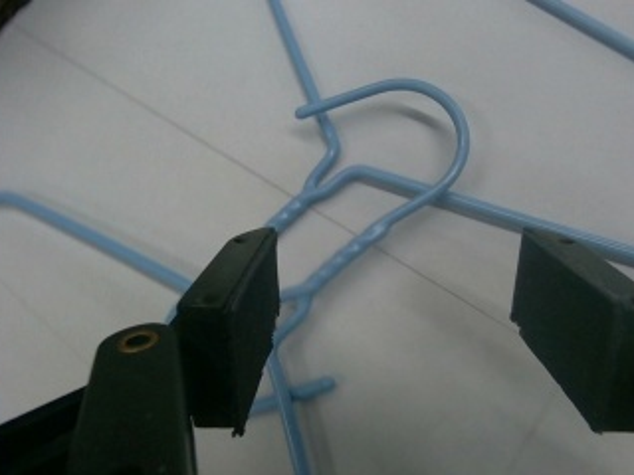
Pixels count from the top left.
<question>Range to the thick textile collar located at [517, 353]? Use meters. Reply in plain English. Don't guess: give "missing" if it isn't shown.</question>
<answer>missing</answer>
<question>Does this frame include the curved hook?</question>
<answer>Yes</answer>
